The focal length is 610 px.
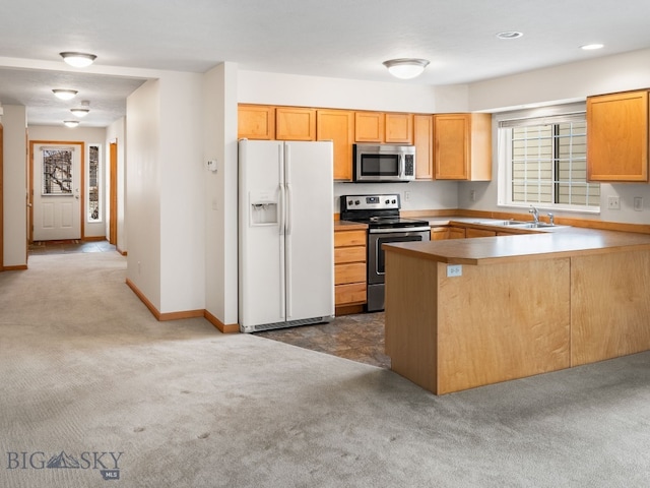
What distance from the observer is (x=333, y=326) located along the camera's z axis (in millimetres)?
5414

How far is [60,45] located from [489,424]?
384 centimetres

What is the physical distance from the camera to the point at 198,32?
4.02 meters

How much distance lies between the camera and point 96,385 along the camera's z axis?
3822 millimetres

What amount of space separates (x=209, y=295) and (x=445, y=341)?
2.68 meters

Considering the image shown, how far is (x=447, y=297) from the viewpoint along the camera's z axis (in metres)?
3.60

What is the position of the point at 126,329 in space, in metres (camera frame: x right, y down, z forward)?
(-1.71, 0.74, 5.28)

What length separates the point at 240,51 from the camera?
4656mm

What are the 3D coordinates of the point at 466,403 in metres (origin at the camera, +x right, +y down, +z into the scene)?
(0.81, 0.91, 3.50)

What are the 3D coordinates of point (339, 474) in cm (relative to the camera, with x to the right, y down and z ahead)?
(6, 99, 264)

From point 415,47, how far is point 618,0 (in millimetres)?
1478

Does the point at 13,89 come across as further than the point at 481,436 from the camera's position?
Yes

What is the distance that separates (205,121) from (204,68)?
0.48 metres

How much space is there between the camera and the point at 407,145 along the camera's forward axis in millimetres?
6344

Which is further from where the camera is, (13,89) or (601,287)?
(13,89)

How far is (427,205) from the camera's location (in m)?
6.89

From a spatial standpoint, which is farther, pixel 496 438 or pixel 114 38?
pixel 114 38

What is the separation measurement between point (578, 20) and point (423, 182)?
3.17 metres

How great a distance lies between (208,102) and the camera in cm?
547

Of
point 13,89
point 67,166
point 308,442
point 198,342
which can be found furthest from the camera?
point 67,166

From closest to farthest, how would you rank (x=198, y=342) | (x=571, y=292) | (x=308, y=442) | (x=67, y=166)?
(x=308, y=442) → (x=571, y=292) → (x=198, y=342) → (x=67, y=166)

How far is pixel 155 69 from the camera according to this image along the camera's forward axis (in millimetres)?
5363

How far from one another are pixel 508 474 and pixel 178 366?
2405 millimetres
